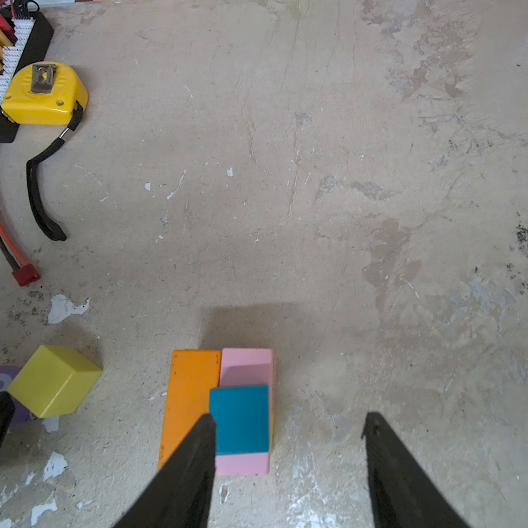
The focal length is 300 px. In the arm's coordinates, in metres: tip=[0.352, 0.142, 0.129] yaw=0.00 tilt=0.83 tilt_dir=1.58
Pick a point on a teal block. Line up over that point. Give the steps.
Teal block: at (239, 405)
Spot straight below the gripper: (288, 406)
Gap right in the picture ≈ -0.025 m
Gap up in the picture ≈ 0.004 m
Picture right, in the arm's axes = (cos(yaw), sin(yaw)) = (cos(0.00), sin(0.00)) = (1.000, 0.000)
Picture up, in the arm's axes = (-sin(yaw), cos(yaw)) = (0.000, 1.000)
Move = gap right × picture right + gap up × picture up = -0.025 × (1.000, 0.000) + 0.004 × (0.000, 1.000) = (-0.025, 0.004) m
Goal = tip + move = (0.352, 0.142) + (-0.025, 0.004) = (0.327, 0.146) m
Distance to move = √((-0.025)² + 0.004²) = 0.025 m
Lined up before the move (within 0.02 m)? 0.025 ≥ 0.02, so no
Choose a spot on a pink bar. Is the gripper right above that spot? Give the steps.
Pink bar: at (251, 464)
Spot straight below the gripper: (288, 406)
Gap right in the picture ≈ -0.020 m
Gap up in the picture ≈ -0.024 m
Picture right, in the arm's axes = (cos(yaw), sin(yaw)) = (cos(0.00), sin(0.00)) = (1.000, 0.000)
Picture up, in the arm's axes = (-sin(yaw), cos(yaw)) = (0.000, 1.000)
Move = gap right × picture right + gap up × picture up = -0.020 × (1.000, 0.000) + (-0.024) × (0.000, 1.000) = (-0.020, -0.024) m
Goal = tip + move = (0.352, 0.142) + (-0.020, -0.024) = (0.332, 0.118) m
Distance to move = √((-0.020)² + (-0.024)²) = 0.031 m
Lined up (within 0.02 m)? 0.031 ≥ 0.02, so no
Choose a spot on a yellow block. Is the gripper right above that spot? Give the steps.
Yellow block: at (51, 386)
Spot straight below the gripper: (288, 406)
Gap right in the picture ≈ -0.143 m
Gap up in the picture ≈ 0.013 m
Picture right, in the arm's axes = (cos(yaw), sin(yaw)) = (cos(0.00), sin(0.00)) = (1.000, 0.000)
Picture up, in the arm's axes = (-sin(yaw), cos(yaw)) = (0.000, 1.000)
Move = gap right × picture right + gap up × picture up = -0.143 × (1.000, 0.000) + 0.013 × (0.000, 1.000) = (-0.143, 0.013) m
Goal = tip + move = (0.352, 0.142) + (-0.143, 0.013) = (0.209, 0.155) m
Distance to move = √((-0.143)² + 0.013²) = 0.144 m
Lined up (within 0.02 m)? 0.144 ≥ 0.02, so no
